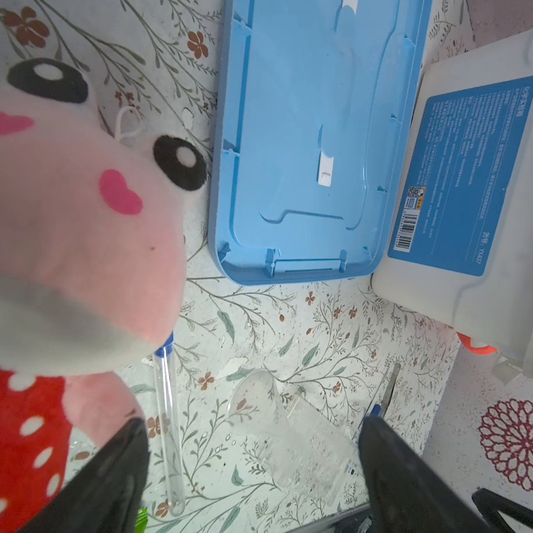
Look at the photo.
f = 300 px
Working leftmost-first in the camera view, which should be grasped before the other, the pink plush or the blue lid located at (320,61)? The pink plush.
To drag a selection box from the center of the pink plush to the center of the blue lid in top-origin pixel coordinates, would the y displacement be positive or negative? Negative.
Counting pixel rows from the top of the image, which of the pink plush or the blue lid has the higher row index? The pink plush.
A person stands across from the camera looking straight at it. To that person, is the pink plush on the left or right side of the blue lid? Right.
